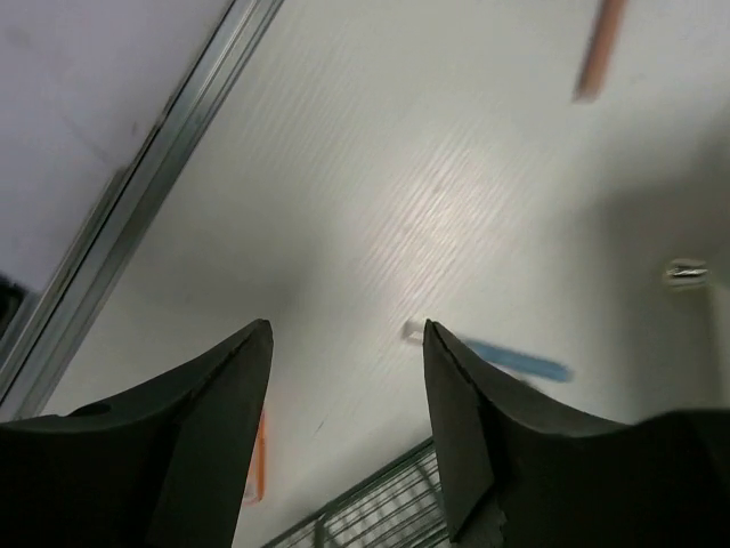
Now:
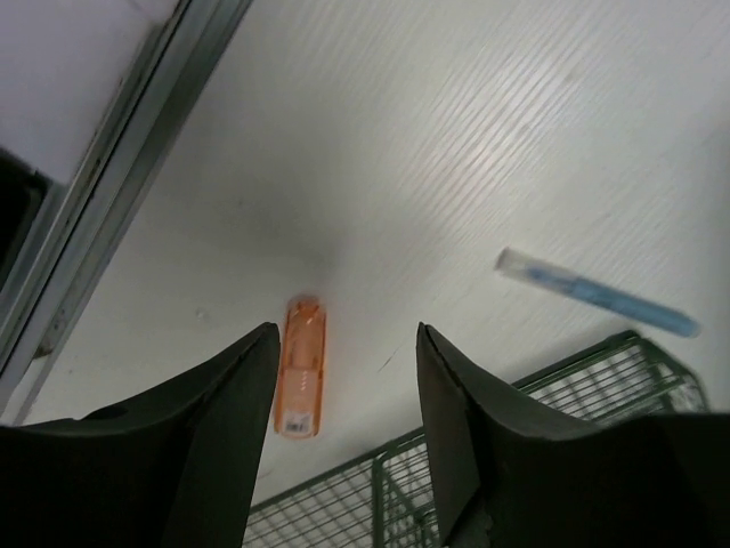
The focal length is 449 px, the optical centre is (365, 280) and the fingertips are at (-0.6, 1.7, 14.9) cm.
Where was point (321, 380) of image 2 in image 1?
[263, 447]
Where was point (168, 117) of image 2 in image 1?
[131, 229]
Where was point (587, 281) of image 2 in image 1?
[477, 342]
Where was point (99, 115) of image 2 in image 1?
[72, 236]
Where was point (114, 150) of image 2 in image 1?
[83, 261]
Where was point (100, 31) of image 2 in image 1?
[77, 174]
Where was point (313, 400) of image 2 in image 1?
[256, 466]
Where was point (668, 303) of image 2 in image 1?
[547, 355]
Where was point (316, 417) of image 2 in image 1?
[260, 482]
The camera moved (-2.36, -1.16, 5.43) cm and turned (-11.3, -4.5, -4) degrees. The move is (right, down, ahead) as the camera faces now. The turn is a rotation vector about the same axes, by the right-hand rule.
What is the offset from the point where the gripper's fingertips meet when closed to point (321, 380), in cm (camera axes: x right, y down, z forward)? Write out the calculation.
In image 1: (263, 447)
Lens distortion: small
Without the rotation = (263, 447) rotated by (11.3, 4.5, 4) degrees = (296, 345)
Shift in y = 345 - 380 = -35 px
Pixels from centre = 345 - 280 = 65 px
Depth = (focal length * move down - pixels from centre * move ahead) / shift = (449 * (-1.16) - 65 * 5.43) / (-35) = (-520.84 - 352.95) / (-35) = -873.79 / (-35) = 25.0 cm
Right of the camera = (x - centre x) * depth / focal length = (321 - 365) * 25.0 / 449 = -2.4 cm
Down from the camera = (y - centre y) * depth / focal length = (380 - 280) * 25.0 / 449 = 5.6 cm
From the fingertips = (right, down, depth) - fingertips = (-2.4, 5.6, 25.0) - (-0.6, 1.7, 14.9) = (-1.8, 3.9, 10.1) cm
If I closed now, would that point be between the fingertips? no
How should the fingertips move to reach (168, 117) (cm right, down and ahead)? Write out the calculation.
In image 1: (131, 229)
Lens distortion: too large to triangulate
Depth: about 20.9 cm
Right of the camera: about -9.3 cm
Down from the camera: about -7.7 cm
From the fingertips = (right, down, depth) - fingertips = (-9.3, -7.7, 20.9) - (-0.6, 1.7, 14.9) = (-8.7, -9.4, 6.0) cm
If I closed now, would that point be between the fingertips? no
